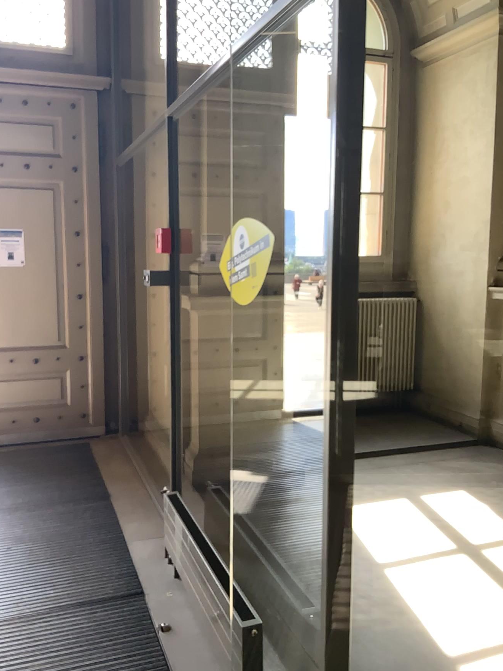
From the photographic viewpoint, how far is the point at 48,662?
2.43m

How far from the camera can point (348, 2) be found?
4.90ft

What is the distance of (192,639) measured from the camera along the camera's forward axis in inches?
100

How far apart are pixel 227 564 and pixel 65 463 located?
8.49 ft

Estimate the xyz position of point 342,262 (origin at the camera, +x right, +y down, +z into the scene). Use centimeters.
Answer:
(23, -19, 159)

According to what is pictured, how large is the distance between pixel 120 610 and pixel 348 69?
2397 millimetres

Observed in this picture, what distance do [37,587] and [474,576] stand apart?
2.13 metres

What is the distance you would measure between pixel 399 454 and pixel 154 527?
221 centimetres

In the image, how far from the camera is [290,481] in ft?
14.1

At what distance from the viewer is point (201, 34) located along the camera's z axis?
4.10 meters

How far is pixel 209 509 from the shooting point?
3.77 metres

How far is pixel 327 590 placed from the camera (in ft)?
5.81

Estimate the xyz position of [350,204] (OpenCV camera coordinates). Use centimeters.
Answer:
(25, -33, 157)

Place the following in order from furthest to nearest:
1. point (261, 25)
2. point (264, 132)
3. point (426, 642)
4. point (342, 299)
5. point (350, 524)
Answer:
point (264, 132)
point (350, 524)
point (426, 642)
point (261, 25)
point (342, 299)

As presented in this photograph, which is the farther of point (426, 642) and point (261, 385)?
point (261, 385)

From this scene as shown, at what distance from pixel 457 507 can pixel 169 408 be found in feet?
6.45

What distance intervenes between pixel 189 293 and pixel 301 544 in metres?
1.77

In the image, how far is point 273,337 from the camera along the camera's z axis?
4.33m

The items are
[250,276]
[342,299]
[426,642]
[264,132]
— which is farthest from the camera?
[264,132]

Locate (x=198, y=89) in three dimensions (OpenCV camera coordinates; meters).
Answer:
(-0.23, -1.06, 2.65)

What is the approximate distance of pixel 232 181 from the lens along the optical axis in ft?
13.8

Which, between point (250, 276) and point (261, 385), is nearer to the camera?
point (250, 276)
